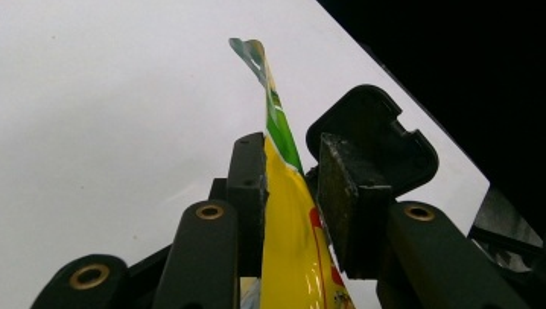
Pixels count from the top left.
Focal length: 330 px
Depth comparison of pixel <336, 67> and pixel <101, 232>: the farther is pixel <336, 67>.
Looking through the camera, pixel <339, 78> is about 435mm away.
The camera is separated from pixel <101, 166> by 268mm.
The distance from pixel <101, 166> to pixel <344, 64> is 328mm.
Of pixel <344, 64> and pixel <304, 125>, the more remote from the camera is pixel <344, 64>.
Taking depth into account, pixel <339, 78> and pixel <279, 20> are 110mm apart.
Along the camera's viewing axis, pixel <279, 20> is 434mm out.
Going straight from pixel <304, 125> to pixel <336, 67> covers 115mm.
